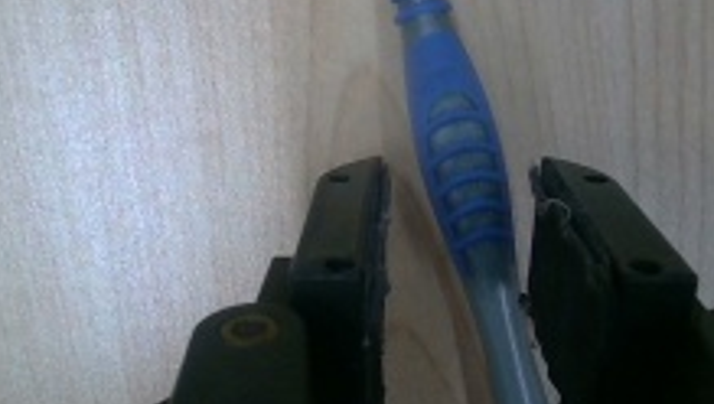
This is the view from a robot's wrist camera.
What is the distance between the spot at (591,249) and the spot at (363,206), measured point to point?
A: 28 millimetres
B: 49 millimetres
A

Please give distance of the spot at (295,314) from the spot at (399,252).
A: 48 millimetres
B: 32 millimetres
A

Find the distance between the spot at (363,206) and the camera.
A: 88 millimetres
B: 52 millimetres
A

